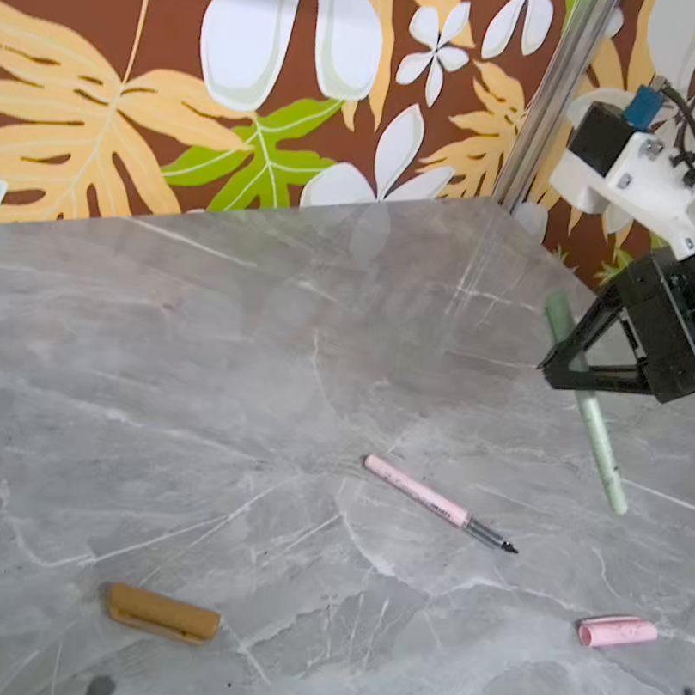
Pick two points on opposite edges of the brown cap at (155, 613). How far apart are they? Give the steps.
Actual size ≈ 6.0 cm
Endpoints: (102, 596), (216, 634)
Size in the image = √((216 − 102)² + (634 − 596)²) = 120 px
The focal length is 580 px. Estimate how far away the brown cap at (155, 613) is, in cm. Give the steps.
Depth = focal length × actual size ÷ size in the image = 580 × 6.0 ÷ 120 = 29.0 cm
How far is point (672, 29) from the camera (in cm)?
63.5
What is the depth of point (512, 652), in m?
0.36
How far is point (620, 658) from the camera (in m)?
0.39
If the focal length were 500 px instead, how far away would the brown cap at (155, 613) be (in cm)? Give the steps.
Depth = focal length × actual size ÷ size in the image = 500 × 6.0 ÷ 120 = 25.0 cm
